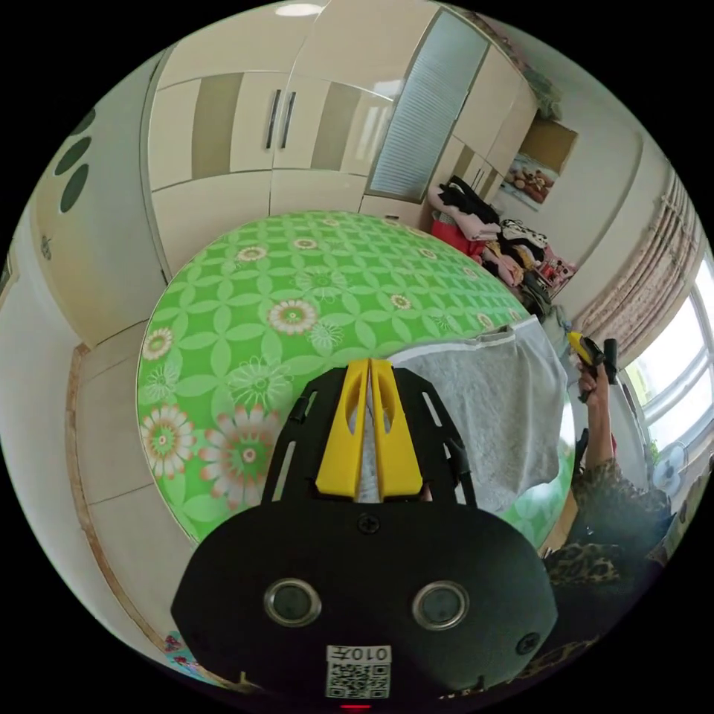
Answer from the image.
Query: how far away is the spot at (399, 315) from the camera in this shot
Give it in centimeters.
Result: Approximately 45.9 centimeters
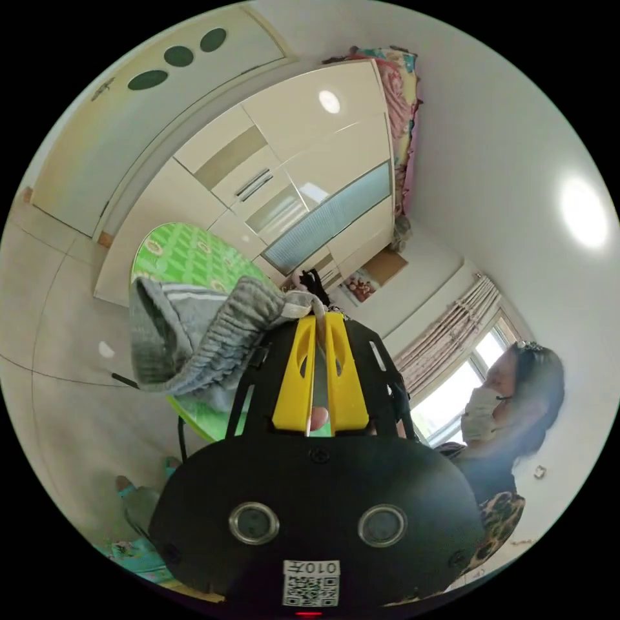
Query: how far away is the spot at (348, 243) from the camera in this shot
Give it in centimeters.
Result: Approximately 215.9 centimeters
